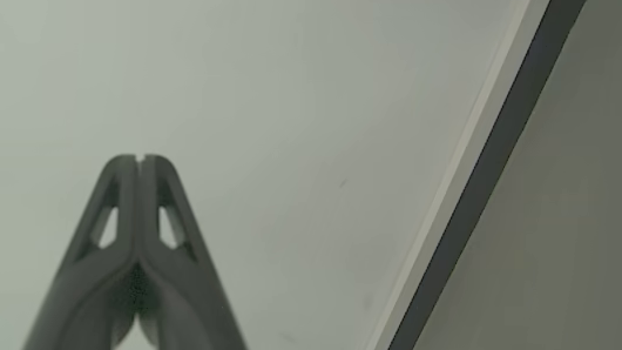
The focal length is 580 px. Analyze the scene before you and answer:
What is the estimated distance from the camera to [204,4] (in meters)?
0.562

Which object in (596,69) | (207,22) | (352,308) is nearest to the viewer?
(207,22)

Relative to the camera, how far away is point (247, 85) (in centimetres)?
62.3

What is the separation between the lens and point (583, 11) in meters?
0.704

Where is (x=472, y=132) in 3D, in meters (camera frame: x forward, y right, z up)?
(0.739, 0.179, 0.051)

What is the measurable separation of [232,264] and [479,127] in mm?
337

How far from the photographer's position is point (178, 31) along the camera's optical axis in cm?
56.8

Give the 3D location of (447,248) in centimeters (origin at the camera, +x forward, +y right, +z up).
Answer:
(82.6, 16.8, -9.4)

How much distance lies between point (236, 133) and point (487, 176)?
31.7 centimetres

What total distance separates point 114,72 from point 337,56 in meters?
0.239

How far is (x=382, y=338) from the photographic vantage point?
0.897 m

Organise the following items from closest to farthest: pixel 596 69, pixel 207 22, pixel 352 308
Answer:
pixel 207 22
pixel 596 69
pixel 352 308

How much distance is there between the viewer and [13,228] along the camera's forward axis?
637 millimetres

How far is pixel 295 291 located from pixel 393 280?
0.440ft

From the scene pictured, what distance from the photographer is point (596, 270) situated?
0.688 meters

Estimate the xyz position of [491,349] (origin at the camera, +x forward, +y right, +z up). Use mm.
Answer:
(823, 217, -219)

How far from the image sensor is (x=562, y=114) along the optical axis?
73.8 centimetres

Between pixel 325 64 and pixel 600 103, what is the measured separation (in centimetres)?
28.9

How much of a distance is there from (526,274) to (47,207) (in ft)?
1.890

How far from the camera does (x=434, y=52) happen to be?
0.667 m

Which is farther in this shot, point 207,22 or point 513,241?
point 513,241

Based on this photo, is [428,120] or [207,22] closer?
[207,22]
